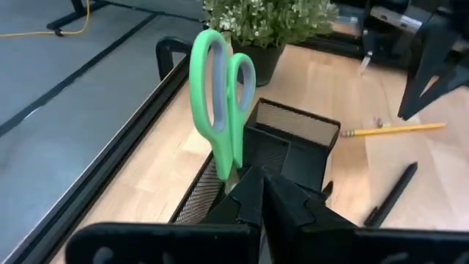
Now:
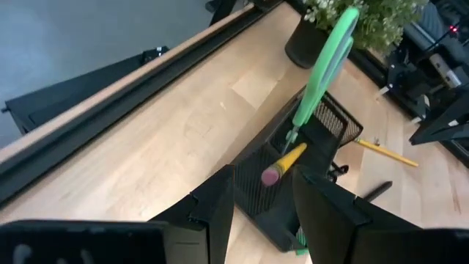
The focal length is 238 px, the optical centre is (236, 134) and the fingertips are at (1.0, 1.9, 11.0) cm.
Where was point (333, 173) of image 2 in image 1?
[323, 193]
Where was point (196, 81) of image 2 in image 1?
[140, 161]
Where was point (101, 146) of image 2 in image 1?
out of view
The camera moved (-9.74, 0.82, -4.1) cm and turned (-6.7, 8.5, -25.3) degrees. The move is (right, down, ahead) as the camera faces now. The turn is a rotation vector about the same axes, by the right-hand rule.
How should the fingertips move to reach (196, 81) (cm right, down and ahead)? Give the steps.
Same point in image 1: (140, 161)
Lens distortion: small
With the camera's turn undone = (140, 161) rotated by (6.7, -8.5, 25.3) degrees = (100, 80)
Parallax in x = 100 - 196 = -96 px
Pixels from centre = 100 - 236 = -136 px
Depth = (focal length × move right - pixels from centre × move ahead) / parallax = (238 × (-9.74) - (-136) × (-4.1)) / (-96) = (-2318.12 - 557.6) / (-96) = -2875.72 / (-96) = 30.0 cm
Right of the camera ≈ -5.2 cm
Down from the camera ≈ -6.8 cm
From the fingertips = (right, down, depth) - fingertips = (-5.2, -6.8, 30.0) - (1.0, 1.9, 11.0) = (-6.2, -8.7, 19.0) cm
Between the fingers? no
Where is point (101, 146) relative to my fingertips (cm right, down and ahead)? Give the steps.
Same point in image 1: out of view, so can't triangulate
Estimated depth ≈ 21.0 cm
Right of the camera ≈ -12.1 cm
Down from the camera ≈ 1.0 cm
From the fingertips = (right, down, depth) - fingertips = (-12.1, 1.0, 21.0) - (1.0, 1.9, 11.0) = (-13.1, -0.9, 10.0) cm
Between the fingers? no
